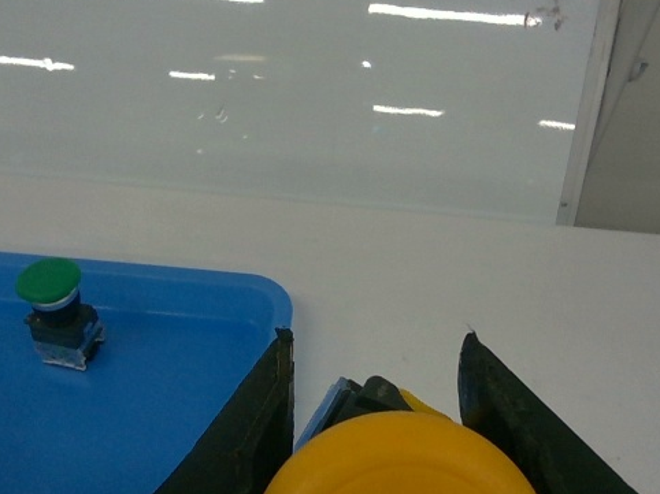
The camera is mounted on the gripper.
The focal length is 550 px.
### Along the viewing direction, how far away is the point at <503, 433> (centimetres)? A rough figure will do.
Approx. 8 cm

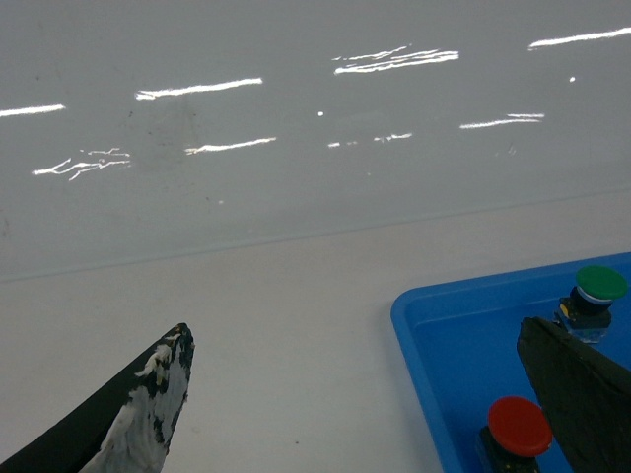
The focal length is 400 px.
### Along the viewing direction, how far away is the point at <474, 33> (centimetres)? A rough figure will do.
Approx. 49 cm

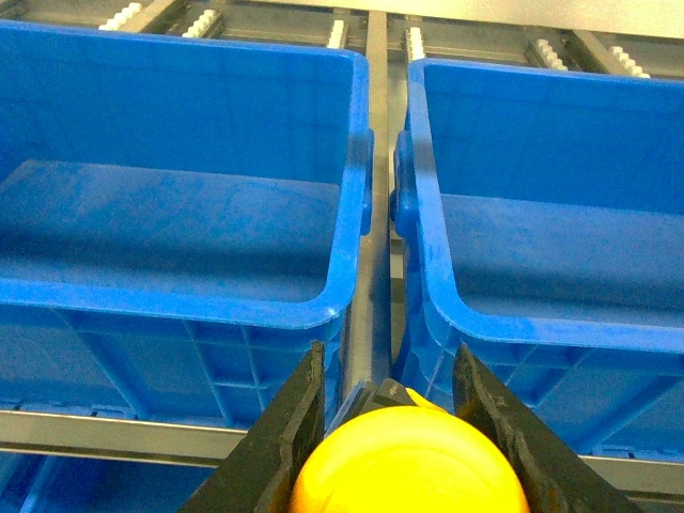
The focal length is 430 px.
### Along the viewing direction, how far away is the yellow button at <412, 463> (centimetres)? A rough figure will do.
Approx. 7 cm

